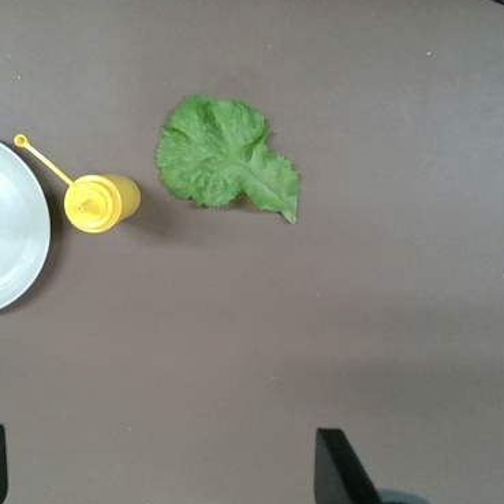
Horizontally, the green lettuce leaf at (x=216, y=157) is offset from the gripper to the right.
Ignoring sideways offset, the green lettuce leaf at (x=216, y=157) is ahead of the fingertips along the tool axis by 41 cm.
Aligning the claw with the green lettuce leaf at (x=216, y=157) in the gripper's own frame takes 3 cm right and 11 cm up.
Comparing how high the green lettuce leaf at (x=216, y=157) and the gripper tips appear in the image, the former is higher.
